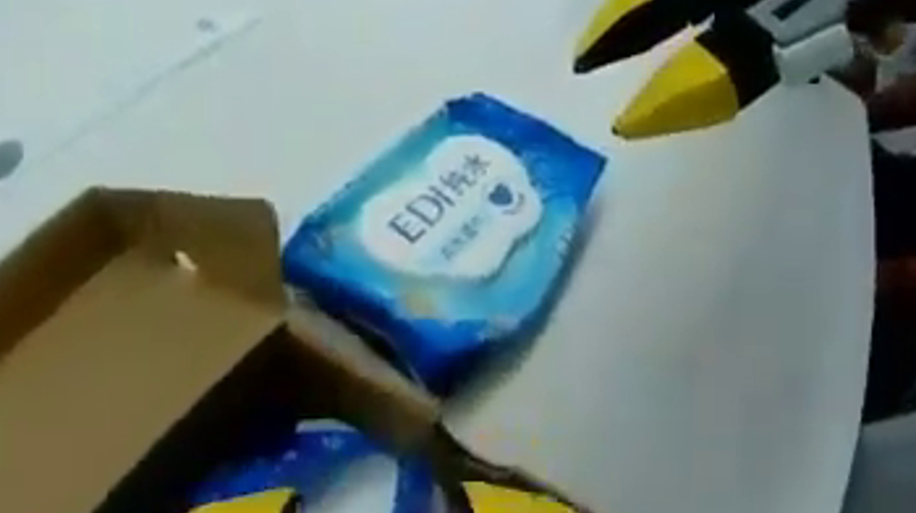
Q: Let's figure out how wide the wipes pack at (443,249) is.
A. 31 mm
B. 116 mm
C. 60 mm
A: B
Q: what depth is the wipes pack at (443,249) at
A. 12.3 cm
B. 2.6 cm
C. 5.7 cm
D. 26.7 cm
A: D
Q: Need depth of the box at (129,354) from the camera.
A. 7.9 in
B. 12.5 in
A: A
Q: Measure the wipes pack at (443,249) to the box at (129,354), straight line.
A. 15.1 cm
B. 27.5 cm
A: A
